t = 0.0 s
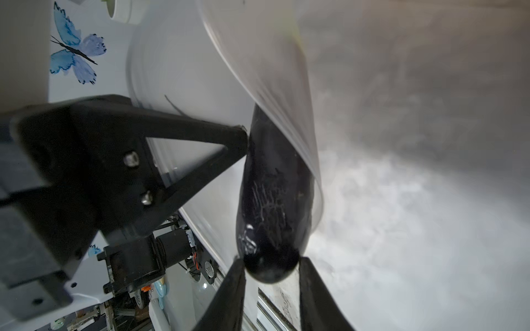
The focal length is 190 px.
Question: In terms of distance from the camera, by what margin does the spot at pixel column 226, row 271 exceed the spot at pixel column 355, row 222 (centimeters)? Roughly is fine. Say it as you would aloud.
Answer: sixteen centimetres

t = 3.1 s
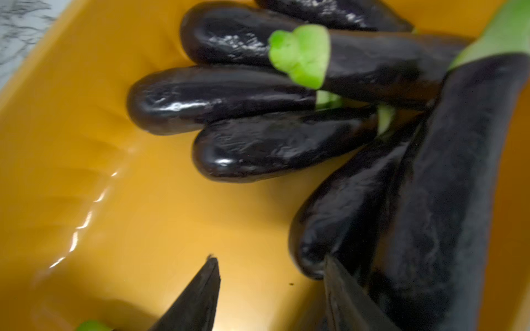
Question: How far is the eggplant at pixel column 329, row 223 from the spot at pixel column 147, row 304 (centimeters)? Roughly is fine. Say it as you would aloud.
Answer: fifteen centimetres

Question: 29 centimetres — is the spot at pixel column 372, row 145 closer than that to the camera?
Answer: yes

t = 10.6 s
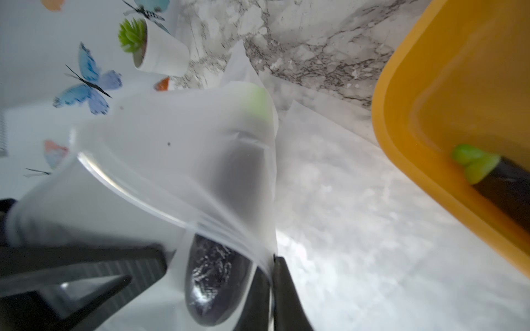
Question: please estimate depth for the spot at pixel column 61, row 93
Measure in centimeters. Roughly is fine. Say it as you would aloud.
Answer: forty centimetres

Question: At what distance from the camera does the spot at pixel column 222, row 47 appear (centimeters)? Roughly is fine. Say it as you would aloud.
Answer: thirty-four centimetres

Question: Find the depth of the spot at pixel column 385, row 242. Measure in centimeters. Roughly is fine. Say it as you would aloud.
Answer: nineteen centimetres

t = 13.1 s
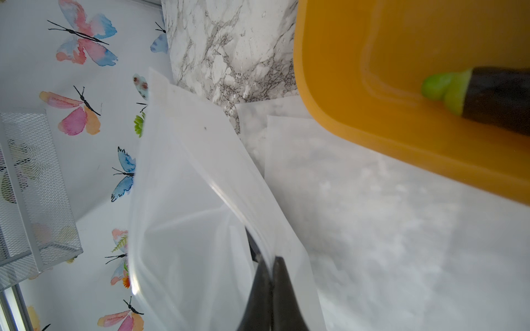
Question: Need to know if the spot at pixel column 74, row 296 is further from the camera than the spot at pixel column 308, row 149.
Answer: yes

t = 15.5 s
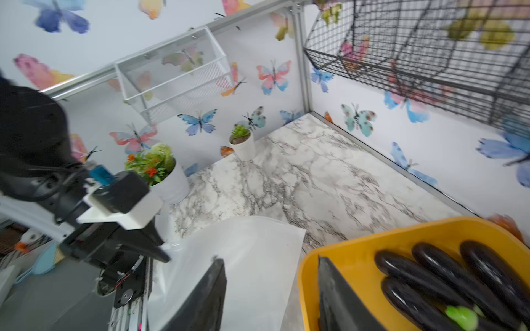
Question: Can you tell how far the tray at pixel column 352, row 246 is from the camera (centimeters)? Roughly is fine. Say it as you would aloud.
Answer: thirty-five centimetres

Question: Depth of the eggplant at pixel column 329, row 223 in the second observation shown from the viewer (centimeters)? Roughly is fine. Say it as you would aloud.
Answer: eleven centimetres

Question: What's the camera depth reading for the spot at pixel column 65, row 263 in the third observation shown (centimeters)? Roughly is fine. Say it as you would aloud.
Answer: eight centimetres

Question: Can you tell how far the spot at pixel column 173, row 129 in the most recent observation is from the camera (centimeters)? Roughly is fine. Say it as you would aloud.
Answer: sixty-nine centimetres

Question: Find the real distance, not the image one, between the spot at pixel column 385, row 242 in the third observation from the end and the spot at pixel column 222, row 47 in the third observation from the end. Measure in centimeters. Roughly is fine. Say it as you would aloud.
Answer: thirty-seven centimetres

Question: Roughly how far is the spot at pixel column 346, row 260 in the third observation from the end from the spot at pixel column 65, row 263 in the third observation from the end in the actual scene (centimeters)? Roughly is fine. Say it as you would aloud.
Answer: twenty-three centimetres

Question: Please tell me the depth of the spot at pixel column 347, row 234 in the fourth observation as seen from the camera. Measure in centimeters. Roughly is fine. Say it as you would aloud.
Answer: twenty centimetres

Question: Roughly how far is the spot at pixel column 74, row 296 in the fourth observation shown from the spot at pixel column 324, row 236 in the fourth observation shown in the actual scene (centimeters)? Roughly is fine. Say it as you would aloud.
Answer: sixty-five centimetres

